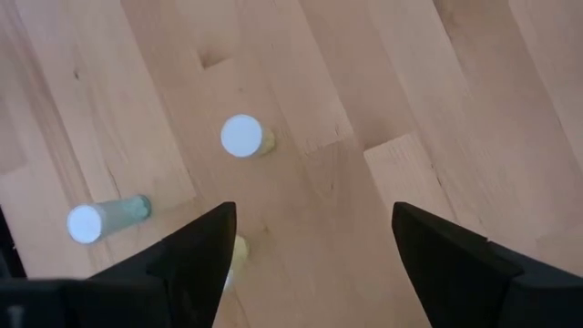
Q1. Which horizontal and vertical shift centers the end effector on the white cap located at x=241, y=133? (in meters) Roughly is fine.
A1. Jog 0.04 m to the left and 0.01 m up.

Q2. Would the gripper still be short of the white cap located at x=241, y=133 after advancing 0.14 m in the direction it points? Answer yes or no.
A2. no

